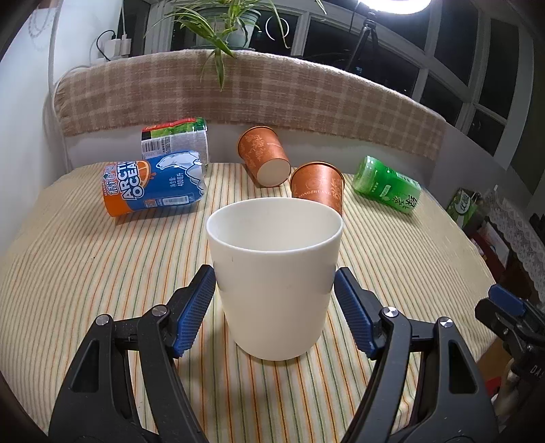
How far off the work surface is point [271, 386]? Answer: Point [271, 386] is 0 mm above the work surface.
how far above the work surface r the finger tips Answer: To bring its tips level with the work surface, the hand must descend 61 mm.
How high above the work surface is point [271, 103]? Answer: Relative to the work surface, the height of point [271, 103] is 104 mm.
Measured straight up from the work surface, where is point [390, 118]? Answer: Point [390, 118] is 132 mm above the work surface.
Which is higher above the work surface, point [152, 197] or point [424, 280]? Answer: The one that's higher is point [152, 197].
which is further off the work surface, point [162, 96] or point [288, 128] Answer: Of point [162, 96] and point [288, 128], point [162, 96] is higher.
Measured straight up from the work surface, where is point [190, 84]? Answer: Relative to the work surface, the height of point [190, 84] is 130 mm.
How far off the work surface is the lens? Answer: The camera is 171 mm above the work surface.
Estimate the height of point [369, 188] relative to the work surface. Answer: Relative to the work surface, the height of point [369, 188] is 24 mm.
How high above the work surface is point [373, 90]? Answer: Point [373, 90] is 177 mm above the work surface.
